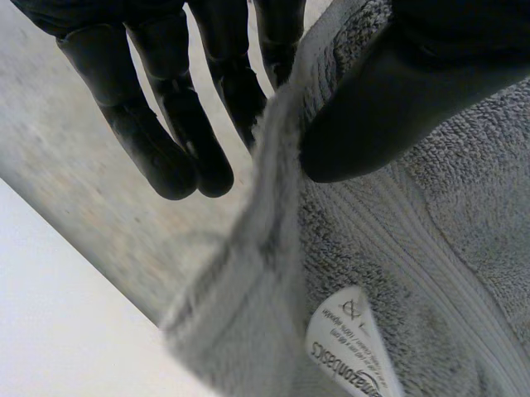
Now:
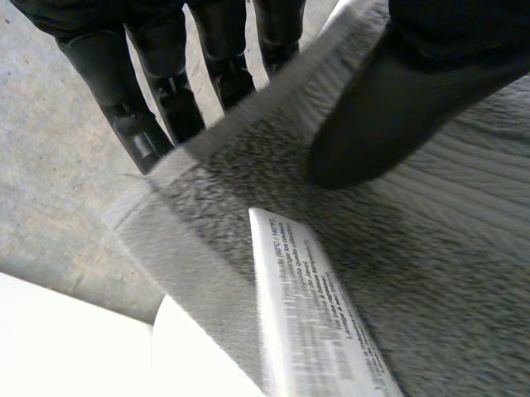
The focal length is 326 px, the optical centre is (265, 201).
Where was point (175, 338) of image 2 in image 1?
out of view
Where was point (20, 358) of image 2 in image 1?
out of view
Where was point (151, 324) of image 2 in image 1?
out of view
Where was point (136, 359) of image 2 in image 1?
out of view
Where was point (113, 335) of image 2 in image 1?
out of view
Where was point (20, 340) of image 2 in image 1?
out of view
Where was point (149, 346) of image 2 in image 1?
out of view
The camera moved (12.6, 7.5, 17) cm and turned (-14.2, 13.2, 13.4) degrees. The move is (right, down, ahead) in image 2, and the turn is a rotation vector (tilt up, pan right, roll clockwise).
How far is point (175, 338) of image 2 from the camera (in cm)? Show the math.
Match in image 1: out of view, so can't triangulate
Depth ≈ 42.9 cm
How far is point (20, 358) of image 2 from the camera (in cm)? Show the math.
Match in image 1: out of view, so can't triangulate
Depth ≈ 37.0 cm
